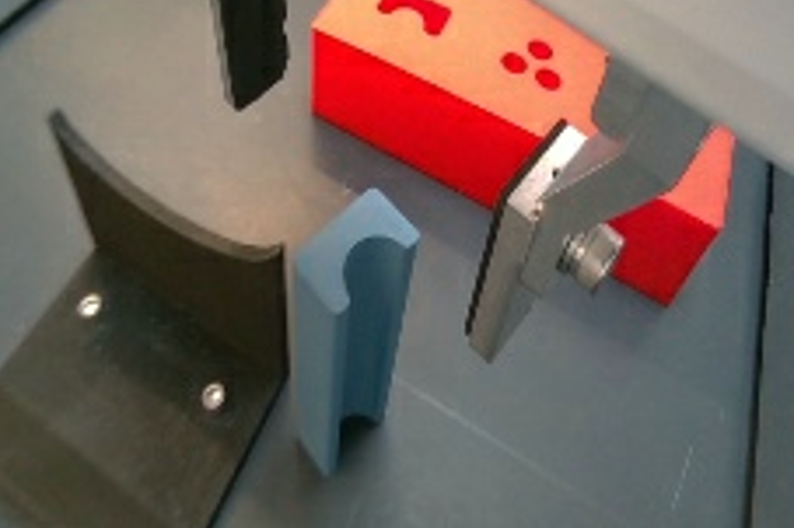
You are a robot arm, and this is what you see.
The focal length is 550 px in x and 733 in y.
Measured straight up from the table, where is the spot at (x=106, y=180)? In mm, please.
60 mm.
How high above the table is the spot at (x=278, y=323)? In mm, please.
39 mm.
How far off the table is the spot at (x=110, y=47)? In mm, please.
0 mm.
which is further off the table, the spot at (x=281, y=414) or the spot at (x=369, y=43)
The spot at (x=369, y=43).
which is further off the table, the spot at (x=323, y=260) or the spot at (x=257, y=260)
The spot at (x=323, y=260).
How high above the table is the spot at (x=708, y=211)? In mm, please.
49 mm.
